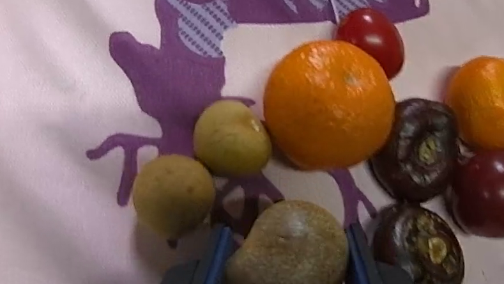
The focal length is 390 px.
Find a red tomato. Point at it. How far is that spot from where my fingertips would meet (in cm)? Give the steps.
Where the fingertips would meet: at (284, 237), depth ≈ 13.1 cm
Red tomato: at (368, 29), depth ≈ 15.1 cm
Forward = object depth − fingertip depth = 15.1 − 13.1 = 2.0 cm
Right of the fingertips ≈ 3.4 cm
Down from the fingertips ≈ -7.7 cm
Straight-line distance = √(forward² + right² + down²) = √(2.0² + 3.4² + (-7.7)²) = 8.7 cm
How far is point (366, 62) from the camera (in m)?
0.13
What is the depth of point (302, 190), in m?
0.15
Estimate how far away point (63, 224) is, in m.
0.12
